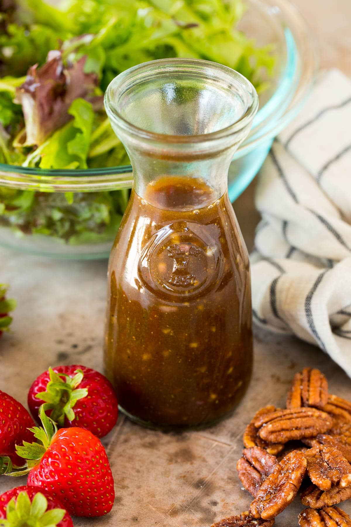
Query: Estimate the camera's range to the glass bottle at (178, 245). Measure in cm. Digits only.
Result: 39
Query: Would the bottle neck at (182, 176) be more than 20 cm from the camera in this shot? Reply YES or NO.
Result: YES.
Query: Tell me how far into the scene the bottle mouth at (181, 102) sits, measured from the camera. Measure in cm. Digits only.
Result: 40
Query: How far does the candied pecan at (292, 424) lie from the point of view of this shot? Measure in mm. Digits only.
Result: 432
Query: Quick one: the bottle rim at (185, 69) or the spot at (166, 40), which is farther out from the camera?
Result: spot at (166, 40)
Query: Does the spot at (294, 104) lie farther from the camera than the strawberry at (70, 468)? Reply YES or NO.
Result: YES.
